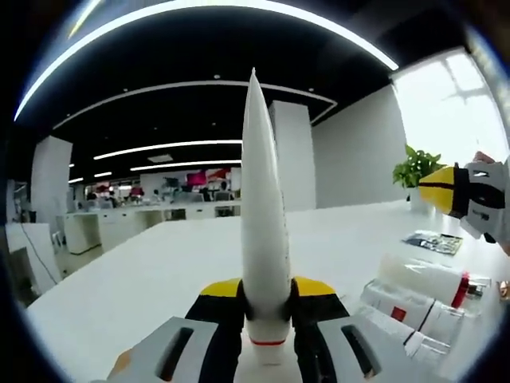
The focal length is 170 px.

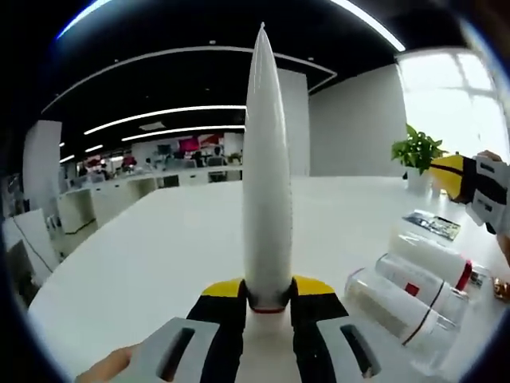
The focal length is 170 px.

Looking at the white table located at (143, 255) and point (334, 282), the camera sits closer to point (334, 282).
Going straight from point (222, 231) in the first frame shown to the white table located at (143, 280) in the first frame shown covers 15.0 inches.
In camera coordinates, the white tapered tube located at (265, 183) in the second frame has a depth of 3.3 inches.
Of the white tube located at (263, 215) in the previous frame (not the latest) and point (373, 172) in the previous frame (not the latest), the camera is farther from point (373, 172) in the previous frame (not the latest).
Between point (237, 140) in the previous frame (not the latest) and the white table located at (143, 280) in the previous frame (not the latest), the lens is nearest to the white table located at (143, 280) in the previous frame (not the latest).
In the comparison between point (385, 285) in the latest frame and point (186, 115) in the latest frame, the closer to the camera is point (385, 285) in the latest frame.
